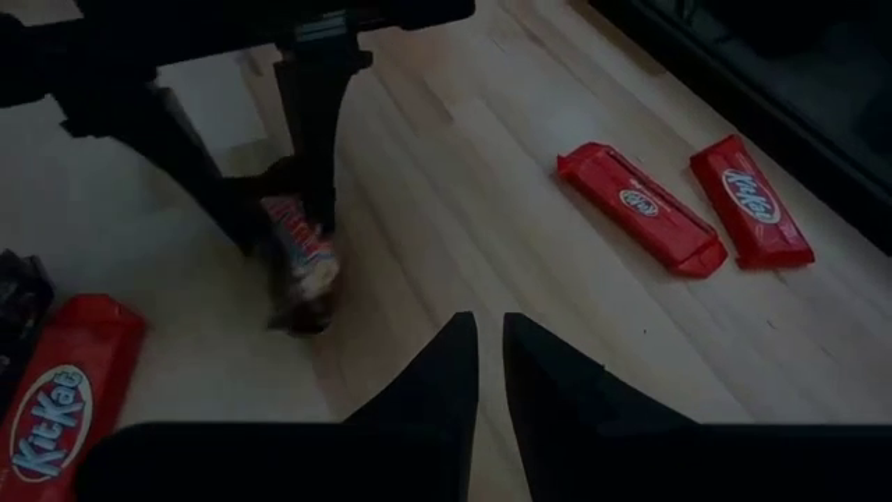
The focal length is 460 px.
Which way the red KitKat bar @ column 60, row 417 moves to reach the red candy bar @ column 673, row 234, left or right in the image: right.
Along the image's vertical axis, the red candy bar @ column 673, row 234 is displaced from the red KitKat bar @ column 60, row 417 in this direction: up.
